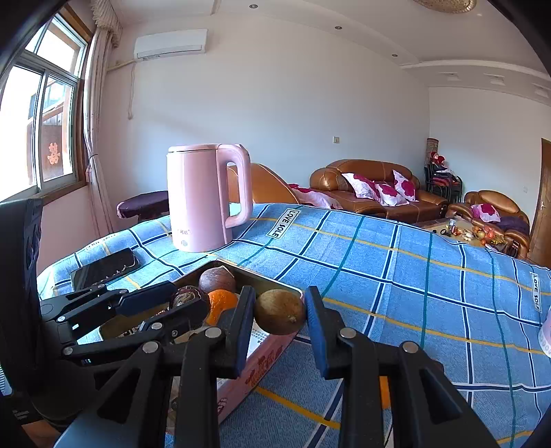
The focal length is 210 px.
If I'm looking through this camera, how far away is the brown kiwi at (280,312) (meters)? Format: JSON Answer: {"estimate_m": 0.10}
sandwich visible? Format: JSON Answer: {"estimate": false}
